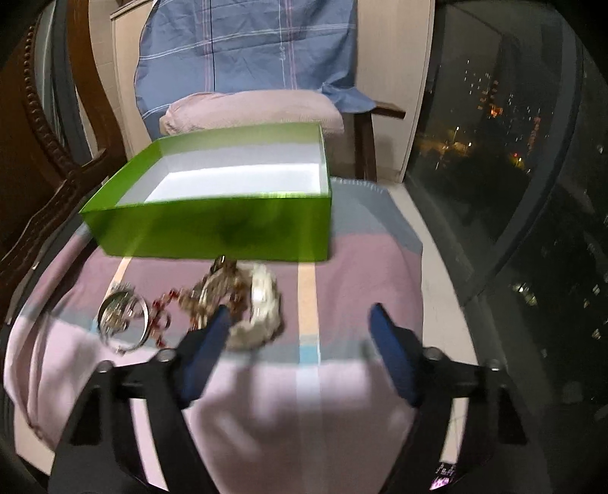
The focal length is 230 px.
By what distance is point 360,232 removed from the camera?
0.232 m

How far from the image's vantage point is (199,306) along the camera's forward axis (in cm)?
14.8

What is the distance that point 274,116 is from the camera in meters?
0.333

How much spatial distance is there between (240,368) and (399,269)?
160mm

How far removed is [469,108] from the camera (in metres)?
0.586

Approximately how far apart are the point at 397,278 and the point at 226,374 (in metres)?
0.161

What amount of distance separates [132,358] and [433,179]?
1.142m

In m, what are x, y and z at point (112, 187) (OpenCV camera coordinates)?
(-0.242, -0.077, 0.223)

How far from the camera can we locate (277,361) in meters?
0.149

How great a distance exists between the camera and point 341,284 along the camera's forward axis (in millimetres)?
192

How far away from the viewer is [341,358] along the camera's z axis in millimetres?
149

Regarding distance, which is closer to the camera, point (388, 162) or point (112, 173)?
point (112, 173)

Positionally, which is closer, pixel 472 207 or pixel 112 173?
pixel 112 173

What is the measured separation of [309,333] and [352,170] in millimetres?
1107

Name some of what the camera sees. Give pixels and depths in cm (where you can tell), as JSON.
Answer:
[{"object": "pink striped cloth", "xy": [304, 398], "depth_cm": 12.9}, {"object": "dark window", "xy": [513, 152]}, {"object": "pink cushion", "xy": [251, 110], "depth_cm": 35.8}, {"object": "blue checked cloth", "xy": [247, 41]}, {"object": "silver bangle", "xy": [122, 315]}, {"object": "cream watch", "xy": [262, 307], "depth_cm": 14.2}]

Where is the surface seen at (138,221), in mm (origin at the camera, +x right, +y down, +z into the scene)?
(-150, -24, 177)

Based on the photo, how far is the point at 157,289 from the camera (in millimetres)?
190

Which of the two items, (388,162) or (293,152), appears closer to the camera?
(293,152)
